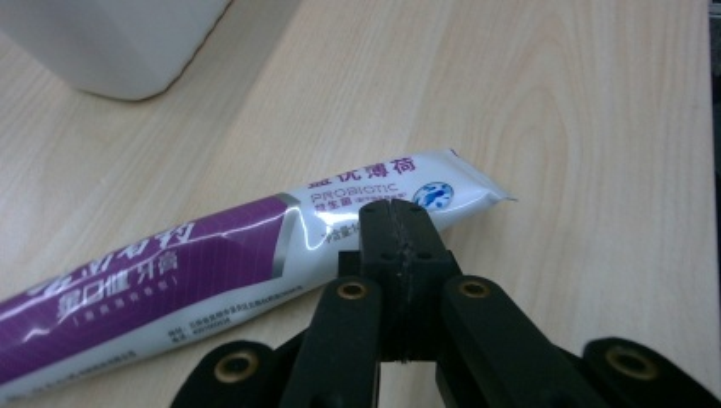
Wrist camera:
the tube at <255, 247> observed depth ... 0.103 meters.
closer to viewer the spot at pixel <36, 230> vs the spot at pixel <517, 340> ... The spot at pixel <517, 340>.
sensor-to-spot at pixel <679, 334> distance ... 0.112 meters.
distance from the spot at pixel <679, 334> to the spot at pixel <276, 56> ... 0.191 meters.
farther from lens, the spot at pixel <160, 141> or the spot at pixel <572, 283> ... The spot at pixel <160, 141>.
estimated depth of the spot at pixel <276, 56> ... 0.181 meters.
